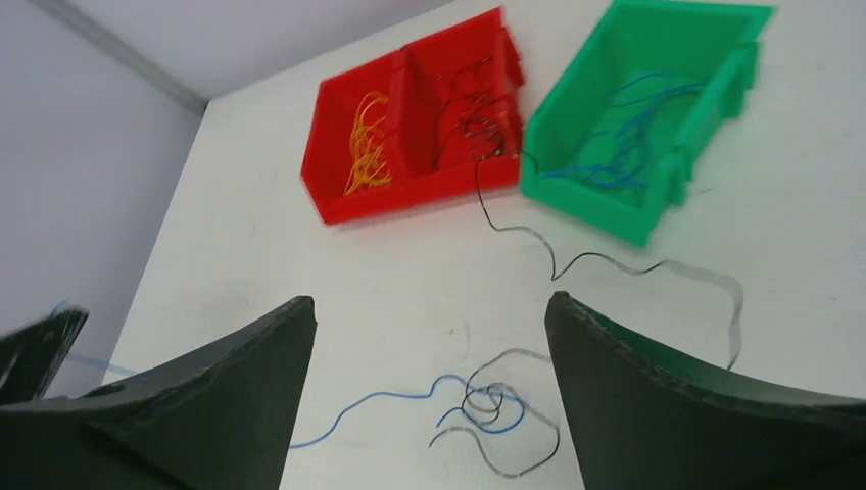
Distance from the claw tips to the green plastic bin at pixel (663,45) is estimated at 358 mm.
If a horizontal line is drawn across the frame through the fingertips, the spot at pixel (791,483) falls below it.
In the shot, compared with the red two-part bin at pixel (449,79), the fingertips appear lower.
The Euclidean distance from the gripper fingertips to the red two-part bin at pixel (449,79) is 416 mm.
